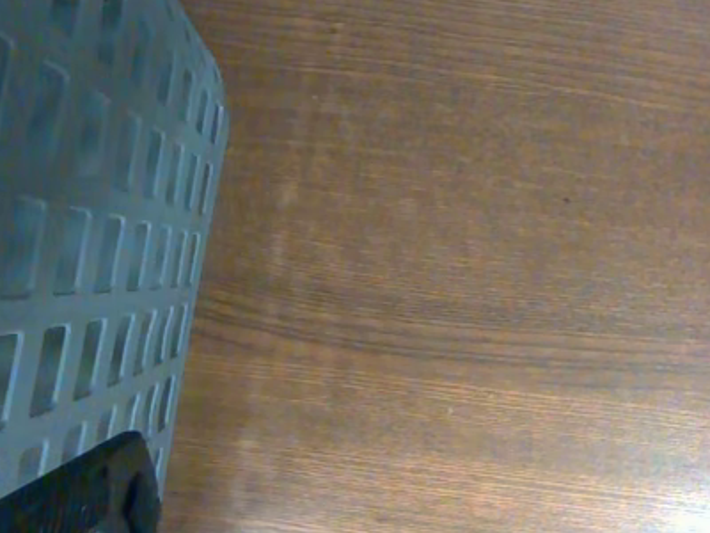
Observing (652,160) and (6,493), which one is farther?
(652,160)

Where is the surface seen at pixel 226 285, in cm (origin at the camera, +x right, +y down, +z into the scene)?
(-7.5, 1.1, 36.0)

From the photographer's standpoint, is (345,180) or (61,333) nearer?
(61,333)

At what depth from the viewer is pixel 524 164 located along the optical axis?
0.335 meters

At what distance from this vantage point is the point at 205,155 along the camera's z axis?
33.1cm

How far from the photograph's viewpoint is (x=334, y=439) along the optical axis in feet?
1.135

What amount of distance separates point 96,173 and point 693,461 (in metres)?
0.337

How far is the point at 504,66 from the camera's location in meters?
0.339

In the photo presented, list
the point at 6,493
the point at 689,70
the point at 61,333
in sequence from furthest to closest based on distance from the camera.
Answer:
1. the point at 689,70
2. the point at 61,333
3. the point at 6,493

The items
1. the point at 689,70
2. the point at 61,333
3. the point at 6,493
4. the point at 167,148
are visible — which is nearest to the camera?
the point at 6,493

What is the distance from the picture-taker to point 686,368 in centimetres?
31.5

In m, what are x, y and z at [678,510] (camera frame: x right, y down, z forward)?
(0.189, 0.143, 0.313)

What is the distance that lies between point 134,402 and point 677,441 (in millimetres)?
295

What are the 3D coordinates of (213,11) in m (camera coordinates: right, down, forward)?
(-0.085, -0.157, 0.369)

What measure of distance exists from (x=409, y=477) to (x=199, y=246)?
0.595 feet

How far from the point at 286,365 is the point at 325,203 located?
0.099m

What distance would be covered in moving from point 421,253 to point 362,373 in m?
0.079

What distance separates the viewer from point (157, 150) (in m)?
0.272

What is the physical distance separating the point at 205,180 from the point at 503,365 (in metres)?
0.200

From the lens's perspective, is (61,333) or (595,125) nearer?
(61,333)

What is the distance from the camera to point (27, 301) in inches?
7.75

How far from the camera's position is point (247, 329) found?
0.357m

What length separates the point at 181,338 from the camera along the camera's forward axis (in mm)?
348
